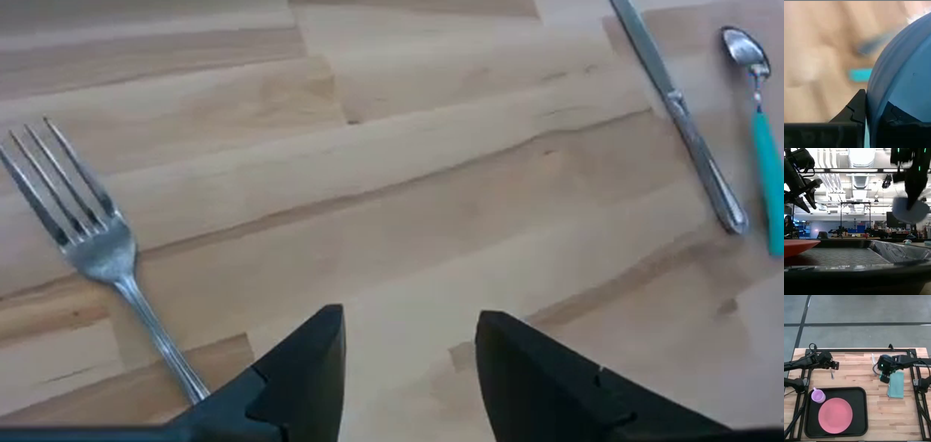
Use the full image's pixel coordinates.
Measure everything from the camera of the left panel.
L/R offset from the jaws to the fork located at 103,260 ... left by 13.0 cm
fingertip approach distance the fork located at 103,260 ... 10.5 cm
